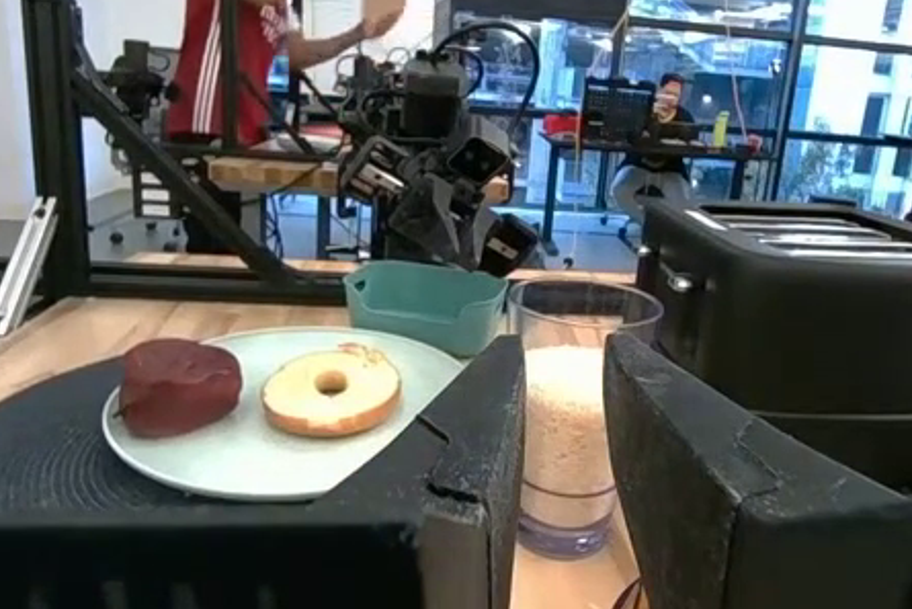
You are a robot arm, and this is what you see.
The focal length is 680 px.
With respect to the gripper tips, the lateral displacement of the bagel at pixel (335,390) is 15 centimeters left.
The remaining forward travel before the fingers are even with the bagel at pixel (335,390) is 36 centimeters.
